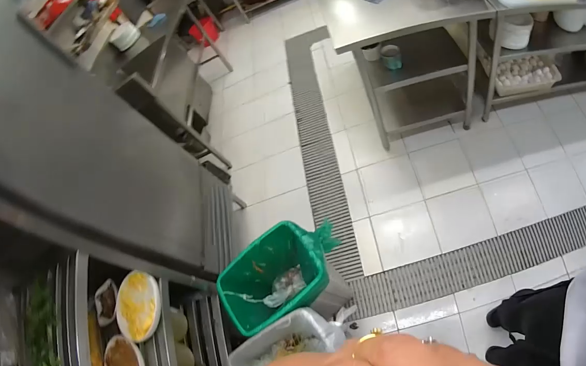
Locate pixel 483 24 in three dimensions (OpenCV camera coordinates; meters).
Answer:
(0.869, -0.819, 1.209)

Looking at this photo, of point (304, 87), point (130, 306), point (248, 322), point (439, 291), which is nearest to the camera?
point (130, 306)

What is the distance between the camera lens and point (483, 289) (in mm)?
1214

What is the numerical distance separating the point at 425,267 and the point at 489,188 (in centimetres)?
53.4

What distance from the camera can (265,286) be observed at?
4.378ft

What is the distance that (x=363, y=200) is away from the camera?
5.532ft

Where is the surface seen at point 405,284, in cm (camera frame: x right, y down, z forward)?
(53.3, 48.7, 140.6)

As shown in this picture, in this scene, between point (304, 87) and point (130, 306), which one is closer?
point (130, 306)

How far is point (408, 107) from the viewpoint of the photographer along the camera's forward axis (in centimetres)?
170.6

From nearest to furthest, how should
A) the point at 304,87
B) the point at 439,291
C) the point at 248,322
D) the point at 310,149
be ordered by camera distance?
the point at 248,322
the point at 439,291
the point at 310,149
the point at 304,87

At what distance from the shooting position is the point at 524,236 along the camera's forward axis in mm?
1261

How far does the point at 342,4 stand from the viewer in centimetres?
248.9

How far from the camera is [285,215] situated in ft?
5.982

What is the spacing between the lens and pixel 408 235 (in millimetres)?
1514

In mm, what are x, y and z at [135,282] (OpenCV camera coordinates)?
(-547, 307, 945)

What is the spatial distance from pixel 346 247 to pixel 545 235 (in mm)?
1069

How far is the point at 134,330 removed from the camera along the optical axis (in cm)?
85.6

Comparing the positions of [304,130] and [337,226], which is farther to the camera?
[304,130]

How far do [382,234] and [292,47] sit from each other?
5.647 ft

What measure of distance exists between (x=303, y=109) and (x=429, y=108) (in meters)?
0.841

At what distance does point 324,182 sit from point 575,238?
1.437 m

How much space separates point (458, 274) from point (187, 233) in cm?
125.7
